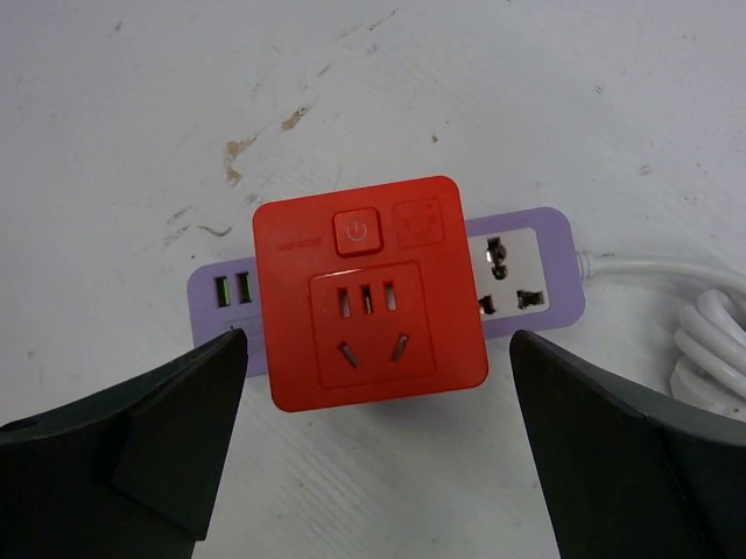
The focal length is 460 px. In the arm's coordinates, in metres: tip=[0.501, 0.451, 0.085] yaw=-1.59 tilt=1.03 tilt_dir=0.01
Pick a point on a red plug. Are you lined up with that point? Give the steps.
Red plug: at (367, 291)
Where the gripper would land, going straight down: (378, 341)
Gap right in the picture ≈ -0.001 m
Gap up in the picture ≈ 0.013 m
Picture right, in the arm's axes = (cos(yaw), sin(yaw)) = (cos(-1.59), sin(-1.59)) = (-0.019, -1.000)
Picture up, in the arm's axes = (-sin(yaw), cos(yaw)) = (1.000, -0.019)
Move = gap right · picture right + gap up · picture up = -0.001 · (-0.019, -1.000) + 0.013 · (1.000, -0.019) = (0.013, 0.001) m
Target = tip + move = (0.501, 0.451) + (0.013, 0.001) = (0.514, 0.452) m
Distance to move = √(0.013² + 0.001²) = 0.013 m
Lined up (within 0.02 m)? 0.013 < 0.02, so yes
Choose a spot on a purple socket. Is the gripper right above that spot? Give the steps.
Purple socket: at (525, 274)
Where the gripper would land, going straight down: (378, 341)
Gap right in the picture ≈ 0.056 m
Gap up in the picture ≈ 0.027 m
Picture right, in the arm's axes = (cos(yaw), sin(yaw)) = (cos(-1.59), sin(-1.59)) = (-0.019, -1.000)
Picture up, in the arm's axes = (-sin(yaw), cos(yaw)) = (1.000, -0.019)
Move = gap right · picture right + gap up · picture up = 0.056 · (-0.019, -1.000) + 0.027 · (1.000, -0.019) = (0.026, -0.057) m
Target = tip + move = (0.501, 0.451) + (0.026, -0.057) = (0.527, 0.394) m
Distance to move = √(0.026² + (-0.057)²) = 0.063 m
Lined up (within 0.02 m)? 0.063 ≥ 0.02, so no
